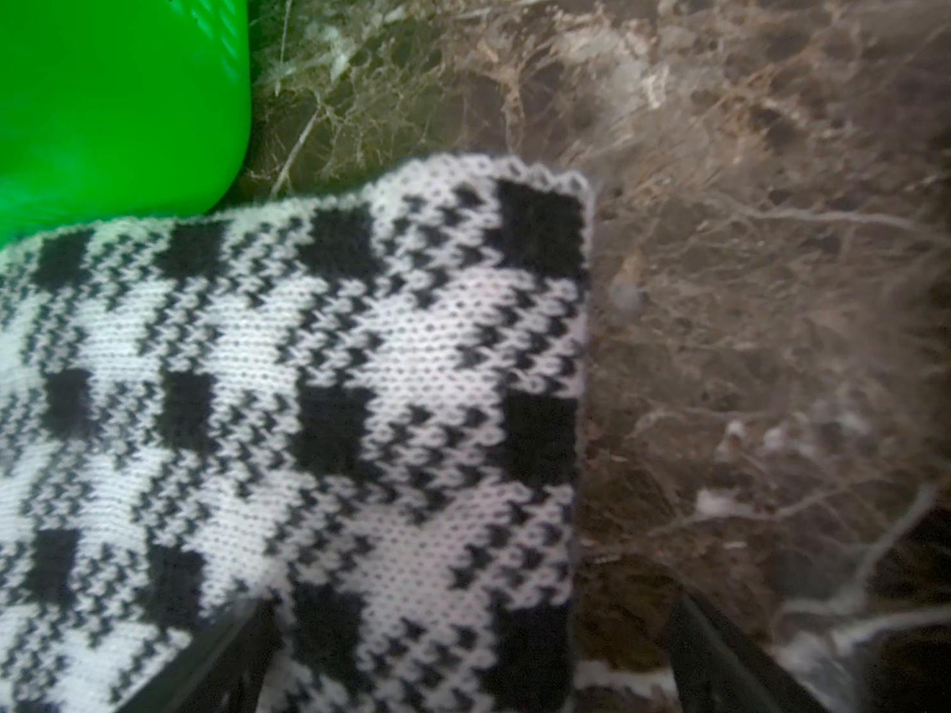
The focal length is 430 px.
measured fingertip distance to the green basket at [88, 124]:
15.2 cm
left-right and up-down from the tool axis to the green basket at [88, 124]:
left 10.1 cm, up 9.3 cm
